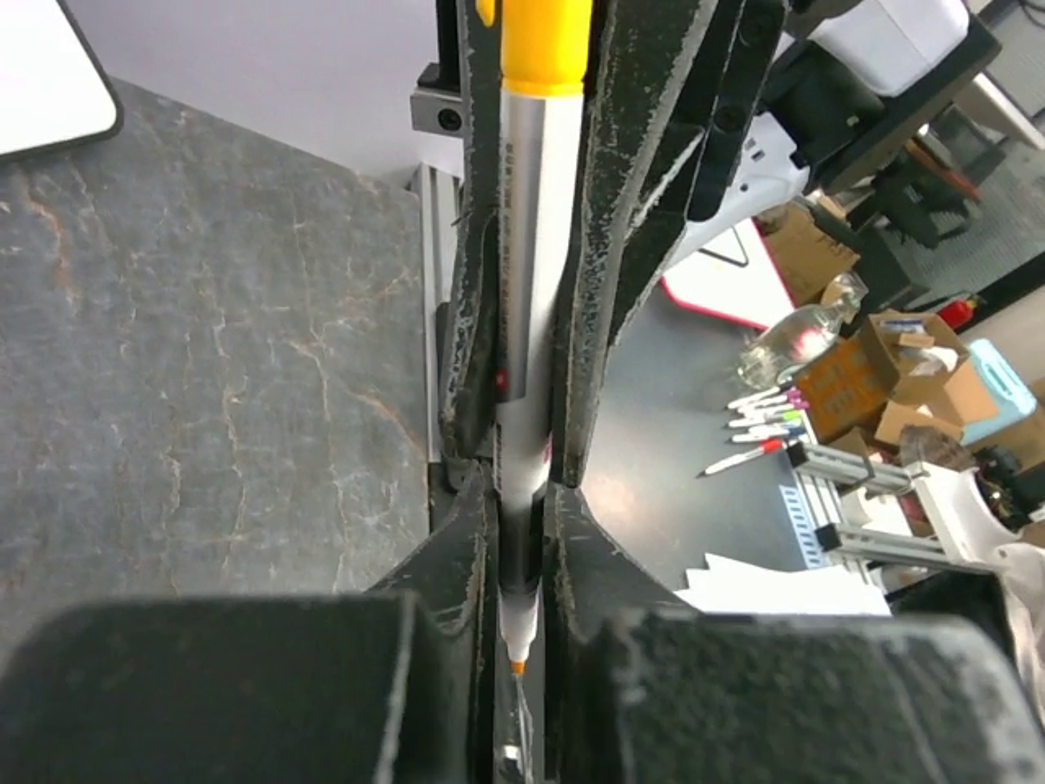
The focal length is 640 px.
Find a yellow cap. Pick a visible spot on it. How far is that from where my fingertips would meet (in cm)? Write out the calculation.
Where the fingertips would meet: pixel (522, 477), depth ≈ 14.9 cm
Yellow cap: pixel (542, 31), depth ≈ 7.6 cm
Forward = object depth - fingertip depth = 7.6 - 14.9 = -7.3 cm
Right of the fingertips ≈ 0.4 cm
Down from the fingertips ≈ -6.3 cm
Total distance = √(forward² + right² + down²) = √((-7.3)² + 0.4² + (-6.3)²) = 9.7 cm
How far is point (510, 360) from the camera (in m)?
0.10
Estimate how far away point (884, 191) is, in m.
3.41
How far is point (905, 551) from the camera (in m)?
0.82
